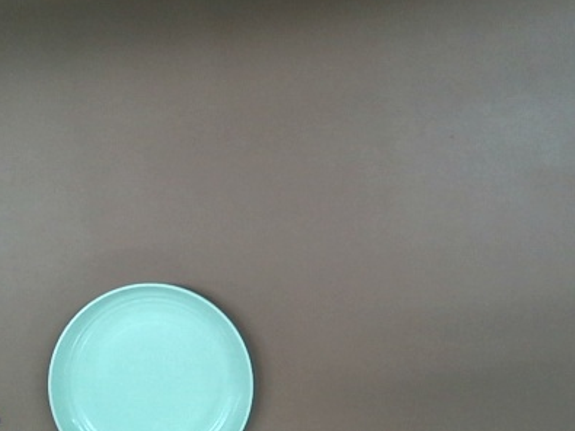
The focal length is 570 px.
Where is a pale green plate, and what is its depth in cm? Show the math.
Position in the image: (150, 373)
Opposite edges: (48, 385), (252, 385)
Size in pixels = 252 - 48 = 204 px
Real size ≈ 19.8 cm
Distance from the camera = focal length · real size / size in pixels = 570 · 19.8 / 204 = 55.3 cm
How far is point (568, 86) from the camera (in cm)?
56.7
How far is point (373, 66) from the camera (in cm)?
56.7
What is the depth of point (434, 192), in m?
0.57
